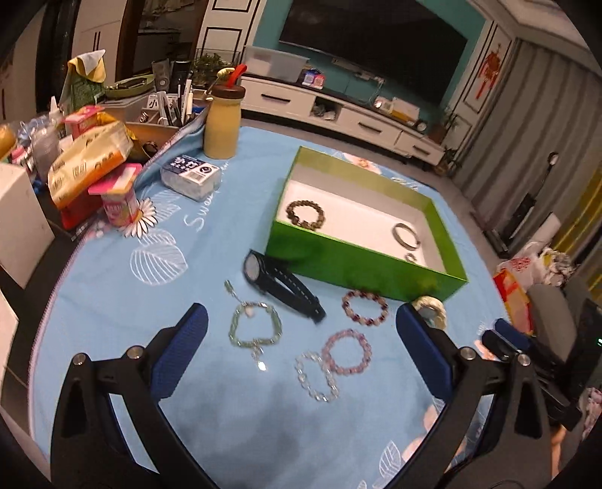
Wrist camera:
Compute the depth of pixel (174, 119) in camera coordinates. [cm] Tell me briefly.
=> 34.6 cm, roughly.
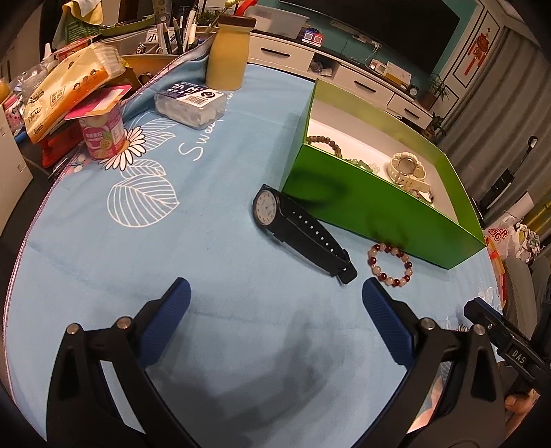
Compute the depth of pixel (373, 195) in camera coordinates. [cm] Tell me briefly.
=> 16.3 cm, roughly.
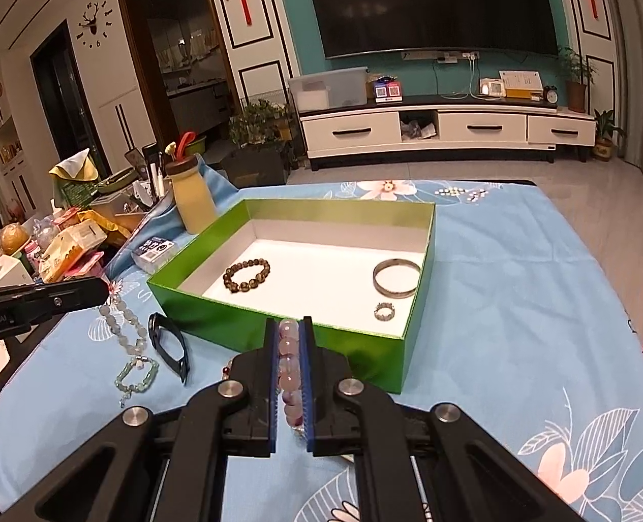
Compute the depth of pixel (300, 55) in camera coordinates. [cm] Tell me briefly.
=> 181.0 cm, roughly.
